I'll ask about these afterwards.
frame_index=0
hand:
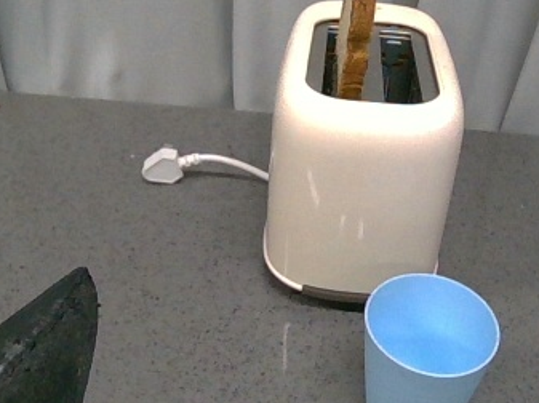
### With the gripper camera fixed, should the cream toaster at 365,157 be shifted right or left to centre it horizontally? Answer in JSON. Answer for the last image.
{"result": "left"}

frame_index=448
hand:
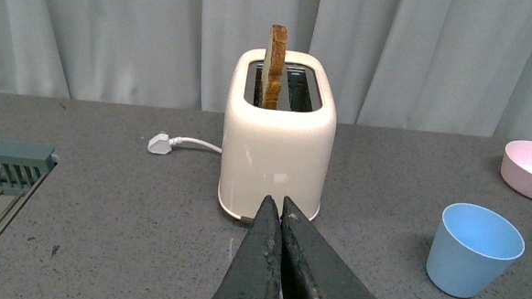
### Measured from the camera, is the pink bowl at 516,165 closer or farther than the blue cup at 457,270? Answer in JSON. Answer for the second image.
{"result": "farther"}

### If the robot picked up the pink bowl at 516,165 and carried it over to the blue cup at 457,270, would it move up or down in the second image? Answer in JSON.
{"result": "down"}

